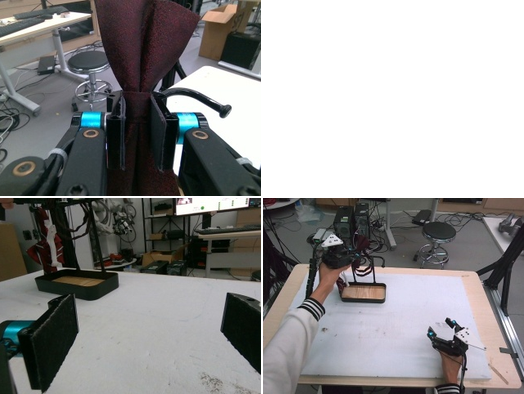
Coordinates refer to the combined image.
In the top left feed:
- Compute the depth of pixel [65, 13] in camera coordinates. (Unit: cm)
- 139.0 cm
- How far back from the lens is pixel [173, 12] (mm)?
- 86 mm
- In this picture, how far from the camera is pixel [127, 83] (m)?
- 0.091 m
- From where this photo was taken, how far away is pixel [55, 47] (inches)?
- 68.1 in
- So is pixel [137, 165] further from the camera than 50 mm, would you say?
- yes
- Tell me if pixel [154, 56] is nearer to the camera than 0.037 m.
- no
